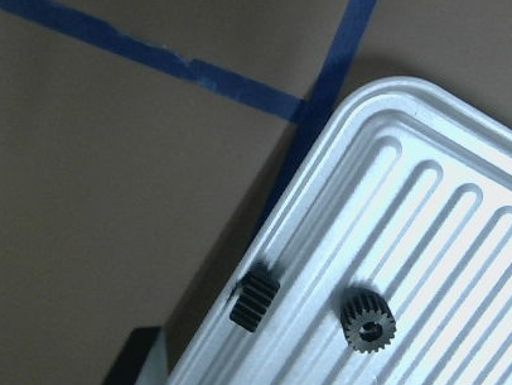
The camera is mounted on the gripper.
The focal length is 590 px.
### If a person nudged the whitish metal tray near (421, 202) into line with the gripper, toward which side of the image would they nudge it?
1) right
2) left
2

### gripper needs to line up with the small black gear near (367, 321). which way should it move sideways, left or right?
1) left
2) right
2

### In the wrist camera image, which vertical direction is the small black gear from the whitish metal tray near (421, 202)? Pick down or up.
1) up
2) down
2

